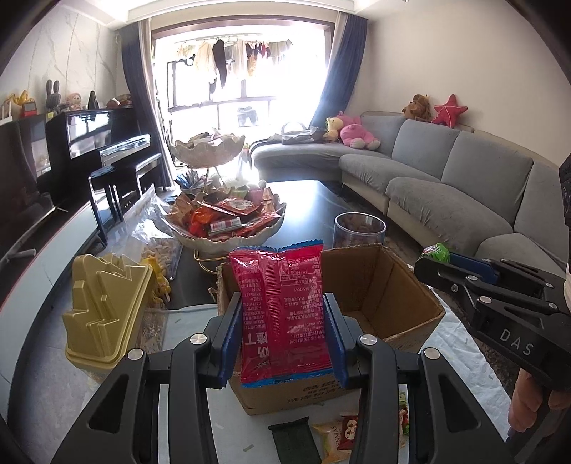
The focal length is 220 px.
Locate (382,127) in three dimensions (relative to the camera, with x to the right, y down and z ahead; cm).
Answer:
(106.6, -122.2, 194.2)

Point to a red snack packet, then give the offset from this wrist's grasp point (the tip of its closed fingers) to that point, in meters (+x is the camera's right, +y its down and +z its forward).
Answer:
[282, 307], offset (0.000, -0.004, -0.029)

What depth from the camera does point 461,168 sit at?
1.090 metres

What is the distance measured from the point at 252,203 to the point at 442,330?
50.9cm

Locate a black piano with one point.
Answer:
(104, 143)

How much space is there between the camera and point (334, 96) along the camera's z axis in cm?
220.9

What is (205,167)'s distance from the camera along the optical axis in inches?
18.40

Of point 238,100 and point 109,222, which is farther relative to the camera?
point 238,100

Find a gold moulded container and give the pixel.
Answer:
(107,303)

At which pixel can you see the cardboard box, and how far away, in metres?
(389, 286), 0.286 metres

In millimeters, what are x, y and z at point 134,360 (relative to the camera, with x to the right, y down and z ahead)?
(-53, 42, 57)

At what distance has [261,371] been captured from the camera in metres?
0.095

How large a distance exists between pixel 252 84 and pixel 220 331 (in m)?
4.135

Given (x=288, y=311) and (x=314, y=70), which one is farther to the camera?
(x=314, y=70)

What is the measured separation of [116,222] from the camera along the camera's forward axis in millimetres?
1654

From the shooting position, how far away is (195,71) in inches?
88.97

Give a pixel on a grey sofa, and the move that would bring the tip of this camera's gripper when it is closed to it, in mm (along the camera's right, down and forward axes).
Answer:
(464,171), offset (1260, -522, 938)

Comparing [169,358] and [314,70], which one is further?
[314,70]

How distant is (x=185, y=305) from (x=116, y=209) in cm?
190.6

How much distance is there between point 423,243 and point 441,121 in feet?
4.099

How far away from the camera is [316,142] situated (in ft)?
6.594

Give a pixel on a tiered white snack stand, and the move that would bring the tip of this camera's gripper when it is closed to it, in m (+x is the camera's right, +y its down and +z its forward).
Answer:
(228, 221), offset (-0.110, -0.077, 0.315)

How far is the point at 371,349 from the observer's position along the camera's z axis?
6.8 cm
